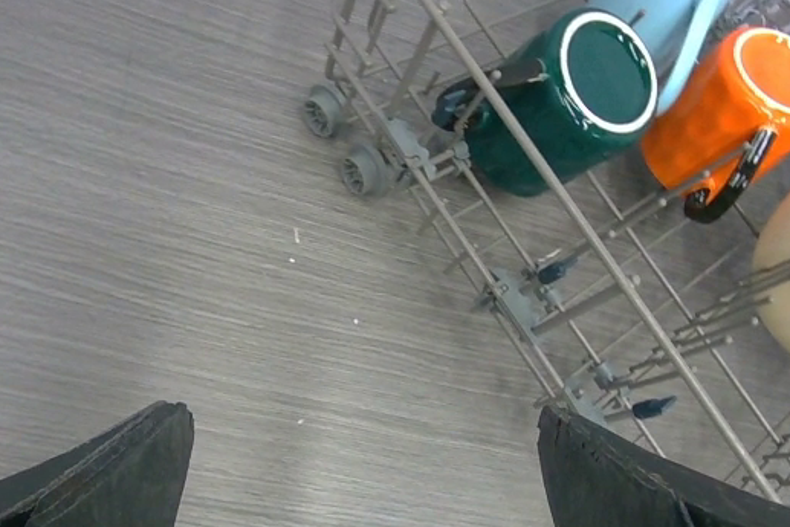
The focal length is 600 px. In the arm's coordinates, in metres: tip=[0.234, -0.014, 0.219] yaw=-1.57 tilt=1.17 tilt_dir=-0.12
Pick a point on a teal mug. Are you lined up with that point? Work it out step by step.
Teal mug: pixel (575, 100)
Going straight down, the gripper lands at: (265, 468)
Offset right in the image: about 0.138 m
Offset up in the image: about 0.185 m
Image right, in the arm's axes = (cos(yaw), sin(yaw)) = (cos(-1.57), sin(-1.57)) = (0.001, -1.000)
Image up, in the arm's axes = (-sin(yaw), cos(yaw)) = (1.000, 0.001)
Move = offset right * image right + offset up * image up = 0.138 * (0.001, -1.000) + 0.185 * (1.000, 0.001) = (0.185, -0.138) m
Target = tip + move = (0.234, -0.014) + (0.185, -0.138) = (0.419, -0.152) m
Length of the move = sqrt(0.185^2 + (-0.138)^2) = 0.231 m
Lined up (within 0.02 m)? 0.231 >= 0.02, so no
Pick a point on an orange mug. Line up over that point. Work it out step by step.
Orange mug: pixel (737, 109)
Going straight down, the gripper lands at: (265, 468)
Offset right in the image: about 0.263 m
Offset up in the image: about 0.215 m
Image right, in the arm's axes = (cos(yaw), sin(yaw)) = (cos(-1.57), sin(-1.57)) = (0.001, -1.000)
Image up, in the arm's axes = (-sin(yaw), cos(yaw)) = (1.000, 0.001)
Move = offset right * image right + offset up * image up = 0.263 * (0.001, -1.000) + 0.215 * (1.000, 0.001) = (0.215, -0.263) m
Target = tip + move = (0.234, -0.014) + (0.215, -0.263) = (0.449, -0.277) m
Length of the move = sqrt(0.215^2 + (-0.263)^2) = 0.340 m
Lined up already (within 0.02 m)? 0.340 >= 0.02, so no
